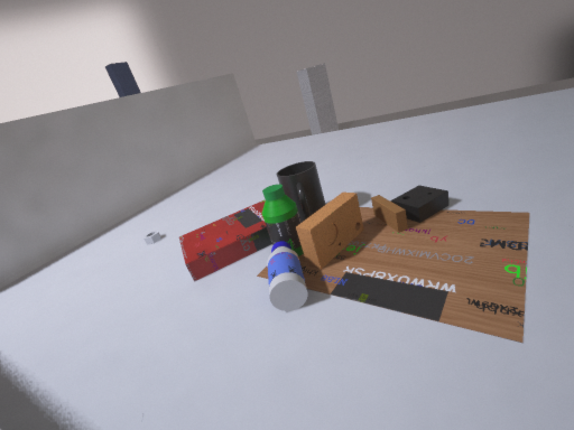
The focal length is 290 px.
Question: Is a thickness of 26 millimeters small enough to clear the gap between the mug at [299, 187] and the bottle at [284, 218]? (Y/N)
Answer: N

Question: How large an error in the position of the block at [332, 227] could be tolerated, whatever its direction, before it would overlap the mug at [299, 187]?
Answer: 41 millimeters

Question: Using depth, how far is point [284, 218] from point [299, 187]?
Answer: 72 millimeters

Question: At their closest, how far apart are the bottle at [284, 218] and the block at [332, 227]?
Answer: 26 millimeters

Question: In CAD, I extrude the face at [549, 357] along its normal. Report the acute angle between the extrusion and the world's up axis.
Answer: 0 deg

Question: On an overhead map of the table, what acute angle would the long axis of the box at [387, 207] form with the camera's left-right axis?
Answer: 77 deg

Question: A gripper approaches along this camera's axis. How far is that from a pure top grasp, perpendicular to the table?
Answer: 66 deg

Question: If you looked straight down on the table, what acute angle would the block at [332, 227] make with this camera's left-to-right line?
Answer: 45 deg

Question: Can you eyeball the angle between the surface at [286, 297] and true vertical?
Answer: 0 deg

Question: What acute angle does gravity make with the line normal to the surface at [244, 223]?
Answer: 0 deg

